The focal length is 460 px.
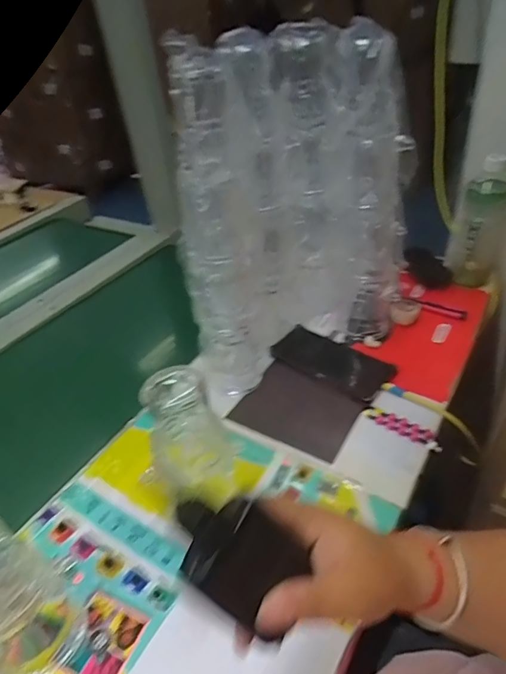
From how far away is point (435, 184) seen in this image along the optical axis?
80.7 centimetres

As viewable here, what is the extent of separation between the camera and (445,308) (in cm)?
71.1

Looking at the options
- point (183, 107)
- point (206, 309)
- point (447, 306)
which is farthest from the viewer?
point (447, 306)

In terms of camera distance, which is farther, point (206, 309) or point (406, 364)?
point (406, 364)

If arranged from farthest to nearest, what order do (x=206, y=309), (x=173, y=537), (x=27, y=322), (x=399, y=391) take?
(x=27, y=322), (x=399, y=391), (x=206, y=309), (x=173, y=537)

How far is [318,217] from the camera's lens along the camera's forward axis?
2.047 ft

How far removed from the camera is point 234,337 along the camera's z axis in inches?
21.80

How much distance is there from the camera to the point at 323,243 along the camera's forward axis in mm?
642

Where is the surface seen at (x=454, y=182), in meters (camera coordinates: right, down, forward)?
(0.342, -0.263, 0.781)

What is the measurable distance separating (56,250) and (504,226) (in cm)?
112.9

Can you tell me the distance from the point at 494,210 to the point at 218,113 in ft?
1.47

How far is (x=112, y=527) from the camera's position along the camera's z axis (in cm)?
47.5

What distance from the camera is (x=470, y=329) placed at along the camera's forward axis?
0.69 meters

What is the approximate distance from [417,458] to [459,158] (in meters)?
0.50

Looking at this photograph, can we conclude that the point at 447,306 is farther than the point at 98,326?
No

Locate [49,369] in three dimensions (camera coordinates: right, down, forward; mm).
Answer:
(-391, 63, 886)

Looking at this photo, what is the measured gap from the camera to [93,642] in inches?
15.45

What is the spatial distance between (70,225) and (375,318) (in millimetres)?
939

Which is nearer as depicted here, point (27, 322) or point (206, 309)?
point (206, 309)

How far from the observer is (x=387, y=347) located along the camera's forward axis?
656mm

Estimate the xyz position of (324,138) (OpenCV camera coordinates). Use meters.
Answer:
(0.086, -0.240, 0.556)

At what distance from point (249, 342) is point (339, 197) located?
233 millimetres

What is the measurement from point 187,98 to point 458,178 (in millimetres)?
537
